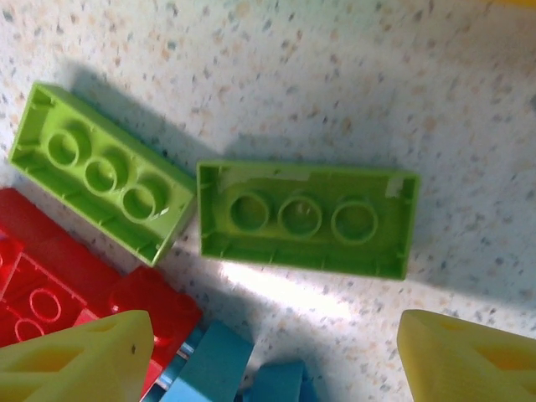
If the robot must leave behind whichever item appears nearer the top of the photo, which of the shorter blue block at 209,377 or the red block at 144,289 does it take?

The shorter blue block.

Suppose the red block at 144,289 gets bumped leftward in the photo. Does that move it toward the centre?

No.

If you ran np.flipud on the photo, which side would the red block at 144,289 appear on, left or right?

Left.

